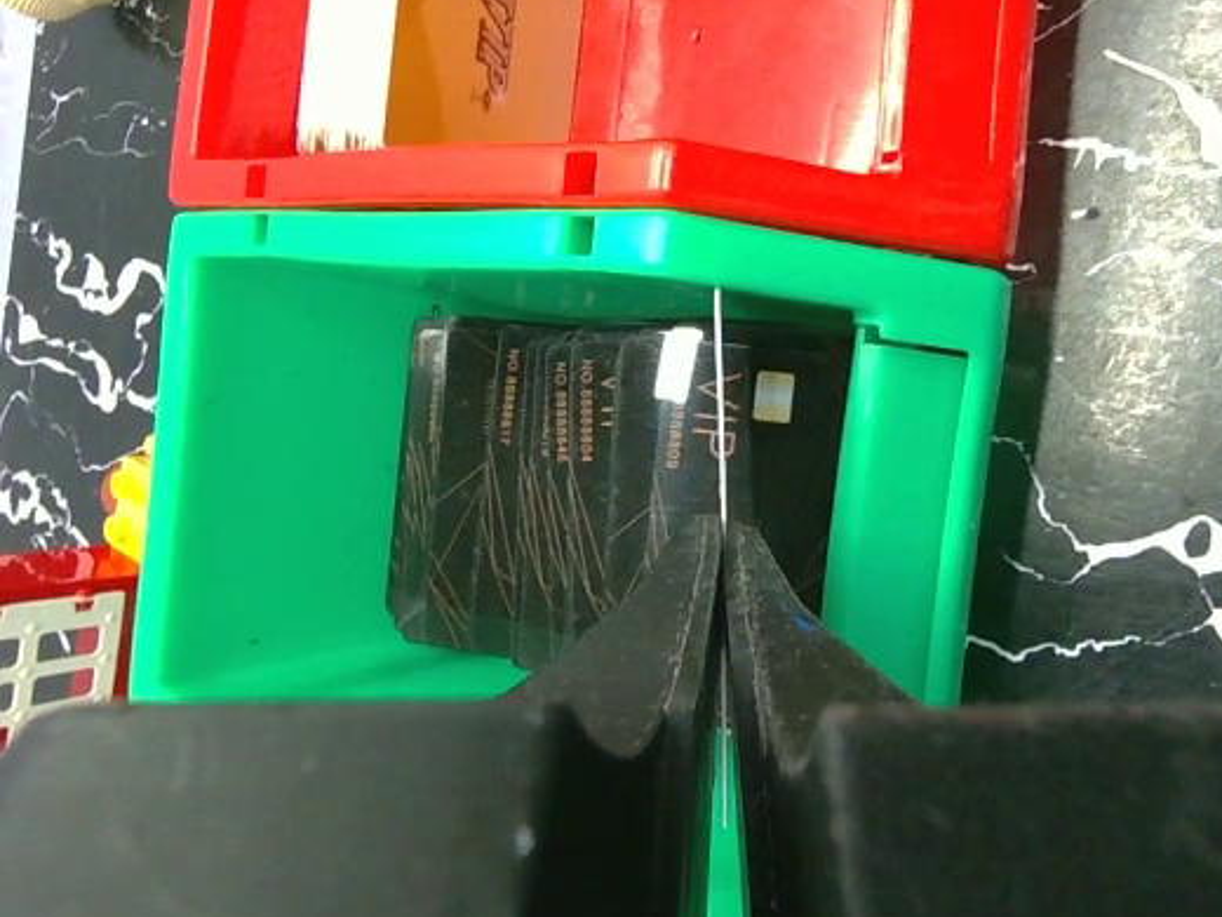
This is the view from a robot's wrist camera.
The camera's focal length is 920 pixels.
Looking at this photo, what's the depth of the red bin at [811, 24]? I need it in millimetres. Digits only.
215

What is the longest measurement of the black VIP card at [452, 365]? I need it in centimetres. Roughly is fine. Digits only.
9

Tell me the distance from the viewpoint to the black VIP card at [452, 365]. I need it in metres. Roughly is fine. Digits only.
0.25

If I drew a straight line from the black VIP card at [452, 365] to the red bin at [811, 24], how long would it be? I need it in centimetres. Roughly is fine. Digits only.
13

